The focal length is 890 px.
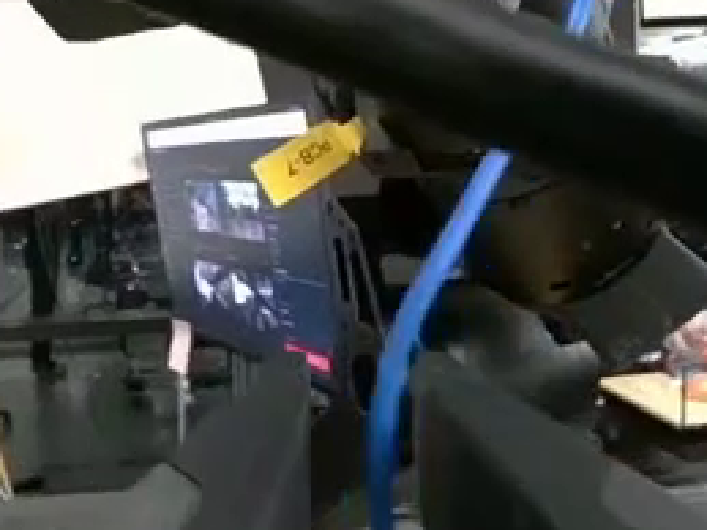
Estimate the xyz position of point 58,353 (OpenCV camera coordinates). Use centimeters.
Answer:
(-119.1, 35.7, 347.4)

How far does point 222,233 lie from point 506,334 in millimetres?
889

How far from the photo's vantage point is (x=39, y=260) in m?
3.453

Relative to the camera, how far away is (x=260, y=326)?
1.074m

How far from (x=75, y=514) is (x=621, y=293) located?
1.168m

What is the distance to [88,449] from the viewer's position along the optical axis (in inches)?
135.97

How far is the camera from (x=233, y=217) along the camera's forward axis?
109.0 centimetres

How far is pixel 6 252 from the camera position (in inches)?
134.16

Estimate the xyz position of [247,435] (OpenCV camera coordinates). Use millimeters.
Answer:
(-10, 15, 79)

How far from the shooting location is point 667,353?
7.921 feet

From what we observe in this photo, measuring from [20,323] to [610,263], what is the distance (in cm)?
343.4

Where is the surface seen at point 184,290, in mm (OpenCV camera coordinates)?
(-251, 38, 1285)

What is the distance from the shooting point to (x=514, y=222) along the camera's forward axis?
233 millimetres

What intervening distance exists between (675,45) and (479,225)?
3.721 metres

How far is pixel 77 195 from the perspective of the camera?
3.269 metres

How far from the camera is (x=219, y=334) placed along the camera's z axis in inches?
47.07

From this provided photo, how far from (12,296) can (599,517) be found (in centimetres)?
363.7
